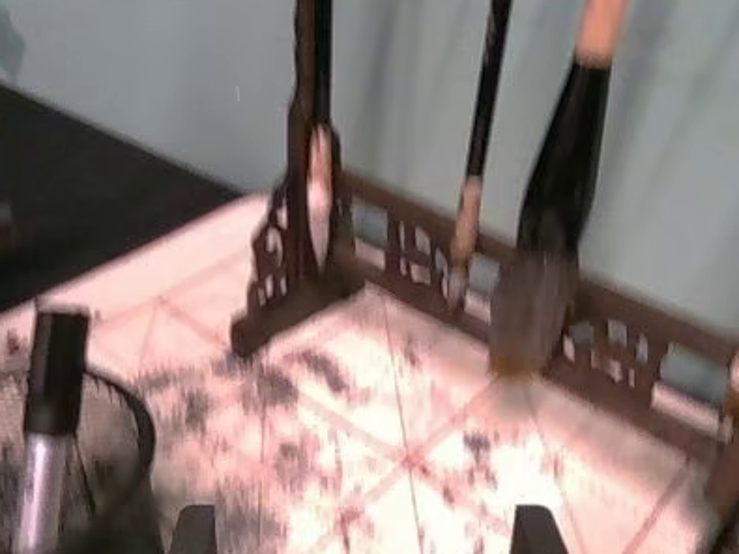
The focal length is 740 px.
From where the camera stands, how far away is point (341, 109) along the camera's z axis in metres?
0.488

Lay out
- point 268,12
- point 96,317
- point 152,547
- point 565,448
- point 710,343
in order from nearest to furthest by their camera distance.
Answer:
1. point 152,547
2. point 710,343
3. point 565,448
4. point 96,317
5. point 268,12

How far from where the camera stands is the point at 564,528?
326mm

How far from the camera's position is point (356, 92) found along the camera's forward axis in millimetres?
475

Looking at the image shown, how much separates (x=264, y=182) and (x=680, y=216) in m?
0.304

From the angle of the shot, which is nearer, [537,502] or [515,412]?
[537,502]

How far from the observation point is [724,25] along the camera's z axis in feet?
1.096

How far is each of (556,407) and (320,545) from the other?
0.489 ft

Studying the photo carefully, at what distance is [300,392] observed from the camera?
38.9 cm

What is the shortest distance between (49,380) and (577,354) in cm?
21.1

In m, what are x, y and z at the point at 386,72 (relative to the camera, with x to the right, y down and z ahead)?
(0.010, -0.125, 0.456)

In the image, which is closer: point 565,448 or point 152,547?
point 152,547

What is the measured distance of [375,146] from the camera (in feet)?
1.589

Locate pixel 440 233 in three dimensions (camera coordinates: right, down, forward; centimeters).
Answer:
(3.2, -2.0, 34.1)

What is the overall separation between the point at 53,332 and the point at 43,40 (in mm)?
534

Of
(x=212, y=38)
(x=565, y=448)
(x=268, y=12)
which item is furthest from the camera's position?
(x=212, y=38)

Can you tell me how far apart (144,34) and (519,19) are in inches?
12.75

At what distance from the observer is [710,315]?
39.1 centimetres

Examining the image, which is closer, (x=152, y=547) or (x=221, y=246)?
(x=152, y=547)

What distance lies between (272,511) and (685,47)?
0.930ft

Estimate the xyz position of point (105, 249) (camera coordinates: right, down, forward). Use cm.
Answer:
(-18.0, -1.9, 49.4)

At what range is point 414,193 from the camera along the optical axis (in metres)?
0.480

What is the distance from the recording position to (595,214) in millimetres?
409
